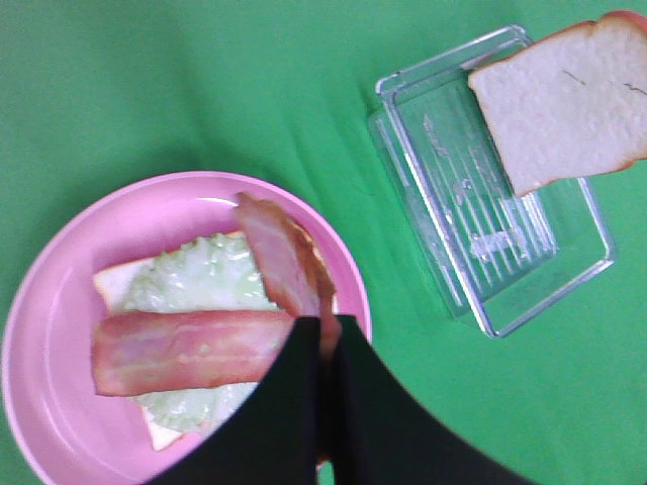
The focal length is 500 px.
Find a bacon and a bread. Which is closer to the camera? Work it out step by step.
Bacon: pixel (145, 351), depth ≈ 27.7 cm
Bread: pixel (562, 103), depth ≈ 34.6 cm
Compare the depths: 27.7 < 34.6
Closer to the camera: bacon
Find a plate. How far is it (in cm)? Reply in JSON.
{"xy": [77, 437], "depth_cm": 28.1}
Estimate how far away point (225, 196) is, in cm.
31.9
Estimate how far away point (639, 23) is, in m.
0.293
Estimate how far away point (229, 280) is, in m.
0.300
